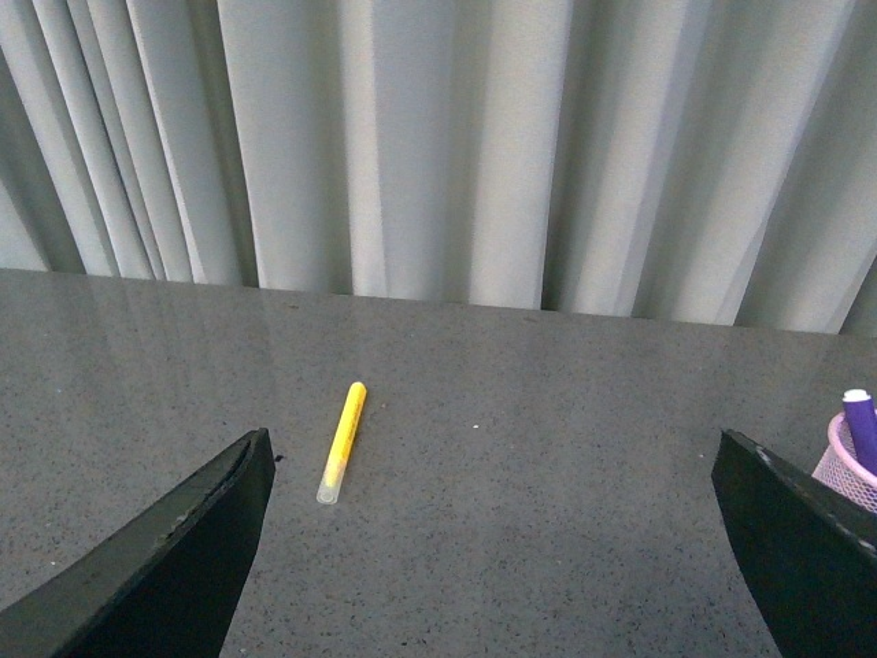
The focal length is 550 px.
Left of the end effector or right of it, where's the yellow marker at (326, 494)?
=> left
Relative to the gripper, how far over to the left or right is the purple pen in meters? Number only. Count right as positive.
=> +0.259
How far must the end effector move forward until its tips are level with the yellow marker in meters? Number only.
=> 0.213
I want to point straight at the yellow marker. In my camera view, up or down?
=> down
